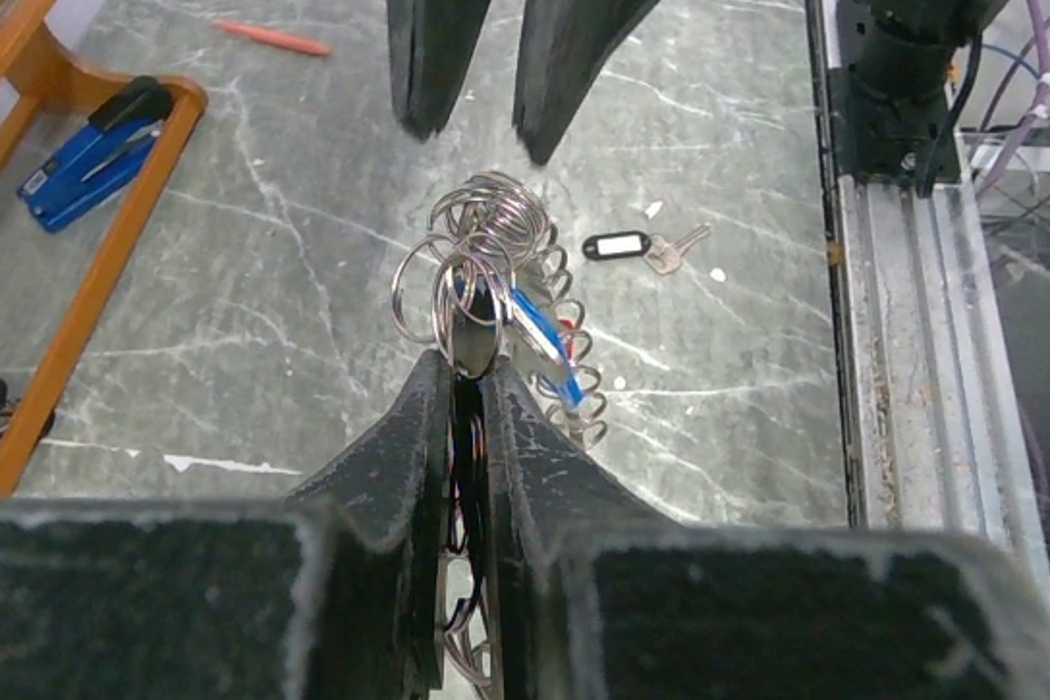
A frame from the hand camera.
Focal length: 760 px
Operator: To centre the blue stapler in the photo, should the camera be panned right or left?
Robot: left
Operator: To stack the blue stapler on top of the blue-tagged key at (543, 353), which way across the picture must the blue stapler be moved, left or right?
Robot: right
Operator: Does the blue stapler fail to be farther from the lens than the blue-tagged key at (543, 353)?
Robot: no
